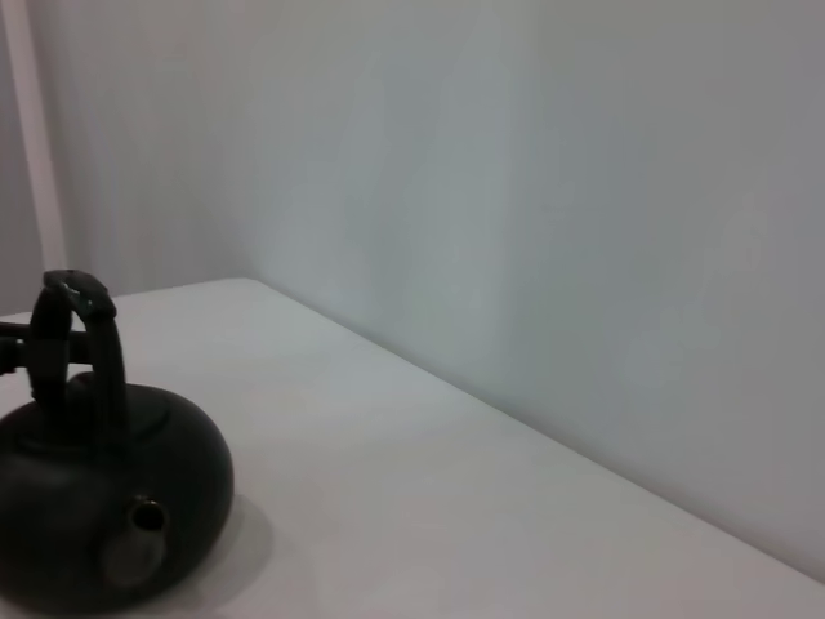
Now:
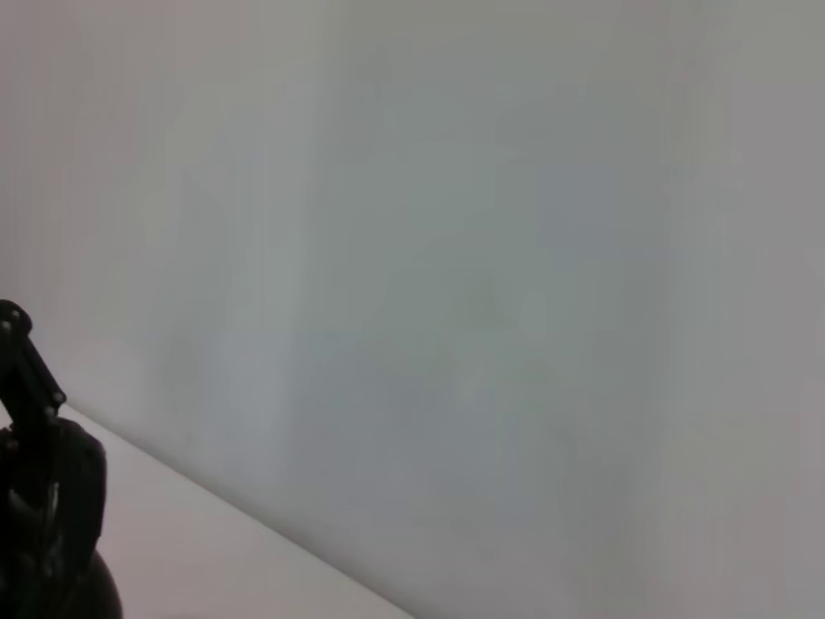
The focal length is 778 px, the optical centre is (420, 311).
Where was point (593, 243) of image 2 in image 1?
out of view
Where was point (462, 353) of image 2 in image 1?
[693, 216]
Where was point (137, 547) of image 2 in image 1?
[369, 416]
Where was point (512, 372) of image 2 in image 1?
[753, 232]
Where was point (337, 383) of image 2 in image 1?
[551, 257]
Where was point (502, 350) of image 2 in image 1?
[741, 208]
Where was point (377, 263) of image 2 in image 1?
[593, 127]
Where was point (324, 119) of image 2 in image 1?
out of view
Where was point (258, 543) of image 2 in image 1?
[478, 414]
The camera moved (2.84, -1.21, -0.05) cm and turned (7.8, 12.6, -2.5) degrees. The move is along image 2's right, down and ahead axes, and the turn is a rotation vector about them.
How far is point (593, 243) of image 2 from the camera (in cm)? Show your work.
Match in image 1: out of view, so can't triangulate
Depth ~ 39.4 cm
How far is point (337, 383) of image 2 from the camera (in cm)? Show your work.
Match in image 1: (551, 257)
Lens distortion: small
Corrected for the turn = (551, 257) rotated by (-7.8, -12.6, 2.5) degrees = (378, 365)
Shift in x = 378 - 337 = 41 px
Pixels from centre = 378 - 420 = -42 px
Depth = (focal length * move right - pixels from centre * move ahead) / shift = (778 * 2.84 - (-42) * (-0.05)) / 41 = (2209.52 - 2.1) / 41 = 2207.42 / 41 = 53.8 cm
